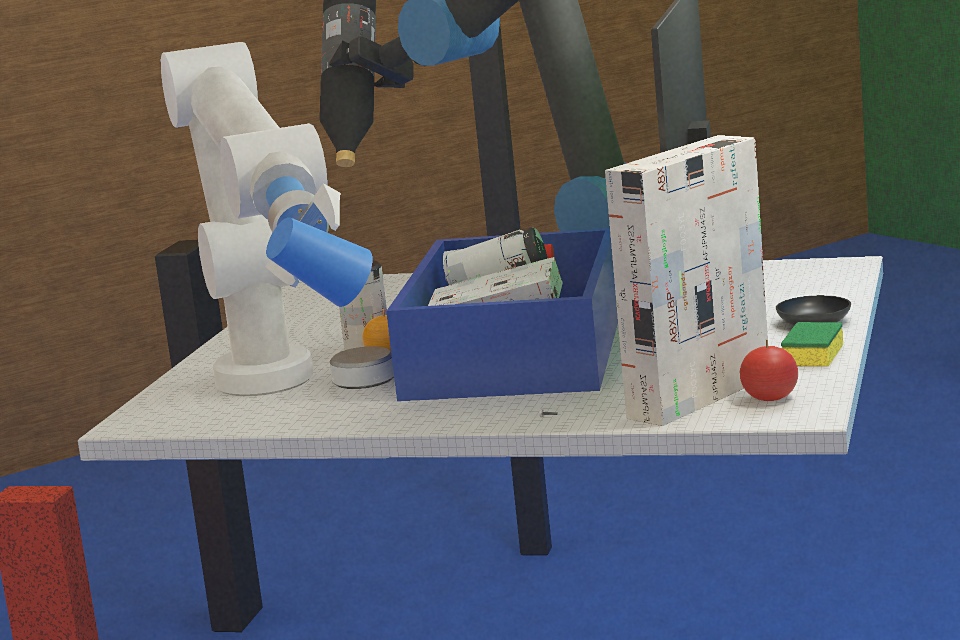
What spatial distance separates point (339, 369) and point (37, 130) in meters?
2.658

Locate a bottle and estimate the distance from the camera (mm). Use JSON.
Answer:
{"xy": [346, 79], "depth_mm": 3026}

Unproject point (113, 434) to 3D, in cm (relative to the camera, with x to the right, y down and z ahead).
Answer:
(-46.5, 14.5, 237.3)

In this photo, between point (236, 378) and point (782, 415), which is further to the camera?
point (236, 378)

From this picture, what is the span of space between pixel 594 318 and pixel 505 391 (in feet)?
0.483

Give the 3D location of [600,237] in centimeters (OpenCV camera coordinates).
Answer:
(17.2, -11.8, 266.5)

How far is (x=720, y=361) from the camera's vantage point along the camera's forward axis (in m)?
2.250

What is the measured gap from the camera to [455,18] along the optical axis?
285.1 cm

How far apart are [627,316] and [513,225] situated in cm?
170.9

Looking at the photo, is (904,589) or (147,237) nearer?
(904,589)

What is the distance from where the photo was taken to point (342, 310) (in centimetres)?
260.0

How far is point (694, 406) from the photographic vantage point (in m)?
2.224

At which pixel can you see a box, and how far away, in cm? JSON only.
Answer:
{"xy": [686, 274], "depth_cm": 218.4}

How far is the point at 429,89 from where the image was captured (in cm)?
549.6

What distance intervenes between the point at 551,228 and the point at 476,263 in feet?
10.935

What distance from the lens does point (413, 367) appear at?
7.772 ft

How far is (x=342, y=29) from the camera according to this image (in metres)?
3.061

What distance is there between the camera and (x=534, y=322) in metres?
2.329

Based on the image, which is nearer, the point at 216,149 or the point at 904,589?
the point at 216,149
